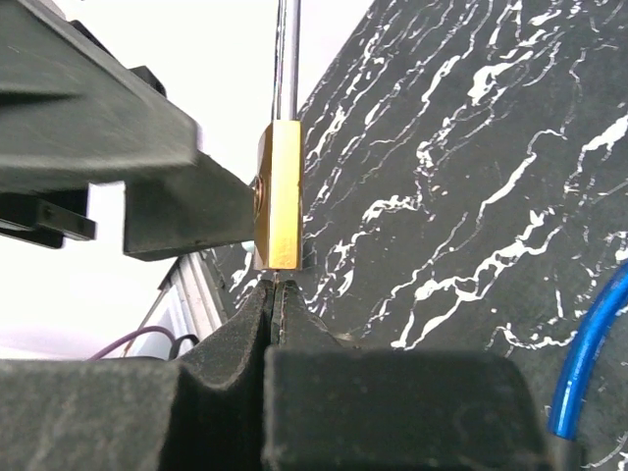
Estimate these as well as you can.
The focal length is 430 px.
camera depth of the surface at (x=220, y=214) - 0.187 m
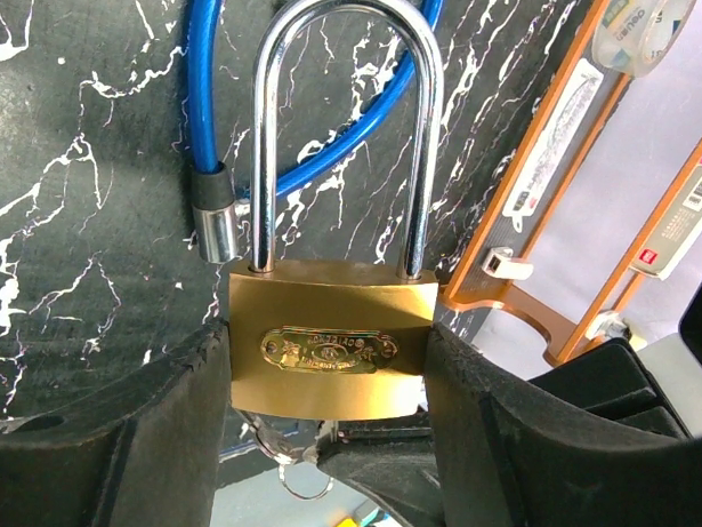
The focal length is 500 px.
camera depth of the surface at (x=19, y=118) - 0.206 m
